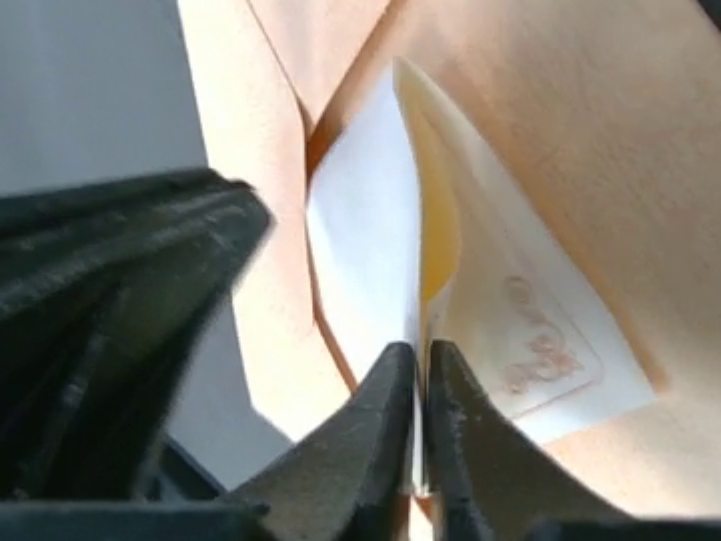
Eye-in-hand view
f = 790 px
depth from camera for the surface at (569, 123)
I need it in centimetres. 12.4
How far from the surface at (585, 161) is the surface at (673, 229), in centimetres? 1.8
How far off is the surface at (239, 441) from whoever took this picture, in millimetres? 309
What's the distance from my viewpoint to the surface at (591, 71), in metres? 0.117
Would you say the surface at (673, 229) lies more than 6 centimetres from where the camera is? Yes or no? Yes
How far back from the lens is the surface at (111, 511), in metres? 0.035
